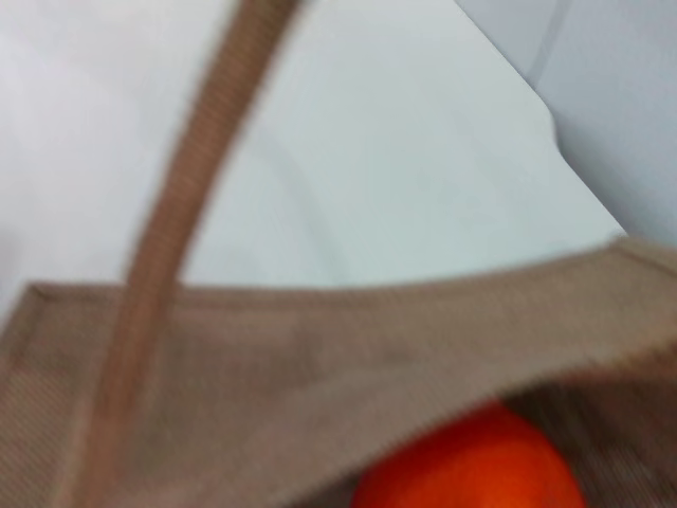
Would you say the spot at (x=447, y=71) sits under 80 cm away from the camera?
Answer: yes
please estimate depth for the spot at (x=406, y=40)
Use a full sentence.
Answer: The spot at (x=406, y=40) appears at a camera distance of 55.2 cm.
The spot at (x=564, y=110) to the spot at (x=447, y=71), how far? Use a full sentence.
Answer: distance from the spot at (x=564, y=110) to the spot at (x=447, y=71) is roughly 10.1 cm
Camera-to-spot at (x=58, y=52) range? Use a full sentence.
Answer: The range from the camera to the spot at (x=58, y=52) is 48.9 cm.
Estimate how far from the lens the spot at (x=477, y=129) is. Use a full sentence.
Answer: Looking through the camera, the spot at (x=477, y=129) is about 49.8 cm away.
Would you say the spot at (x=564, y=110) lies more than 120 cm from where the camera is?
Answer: no
